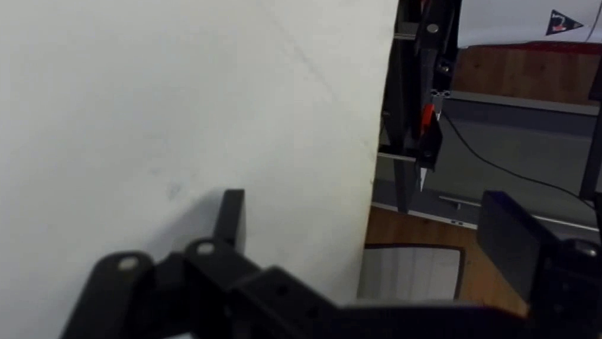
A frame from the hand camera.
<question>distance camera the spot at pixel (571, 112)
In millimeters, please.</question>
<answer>2621 millimeters</answer>
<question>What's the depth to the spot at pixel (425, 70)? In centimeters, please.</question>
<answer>52.2 centimeters</answer>
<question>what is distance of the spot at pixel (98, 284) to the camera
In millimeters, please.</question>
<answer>98 millimeters</answer>
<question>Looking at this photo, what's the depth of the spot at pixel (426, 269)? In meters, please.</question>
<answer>1.474 meters</answer>
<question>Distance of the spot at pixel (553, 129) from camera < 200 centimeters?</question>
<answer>nope</answer>
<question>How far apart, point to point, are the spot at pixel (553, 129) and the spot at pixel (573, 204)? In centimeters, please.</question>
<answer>53.3 centimeters</answer>
